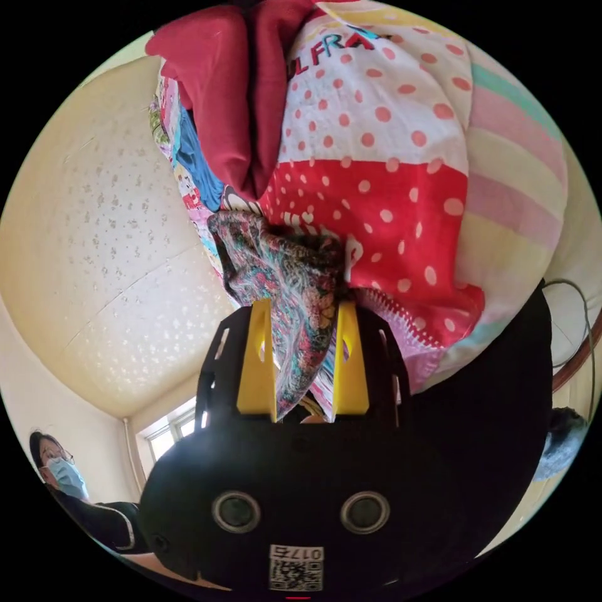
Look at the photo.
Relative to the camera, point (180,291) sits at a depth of 1.22 m.
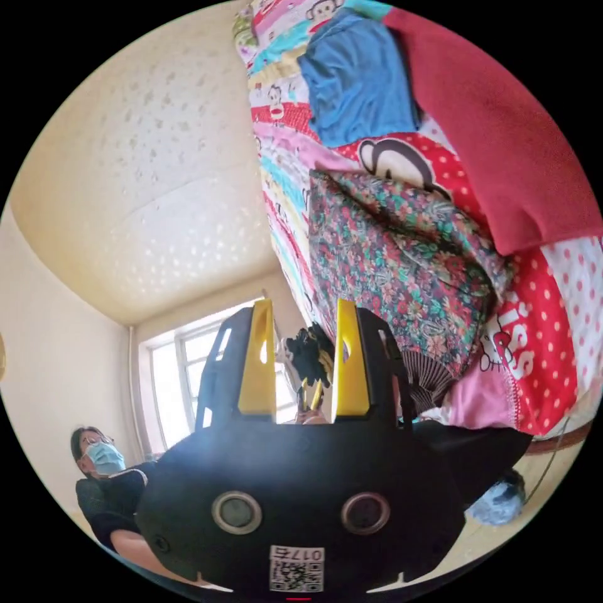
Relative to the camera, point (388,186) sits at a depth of 0.18 m.
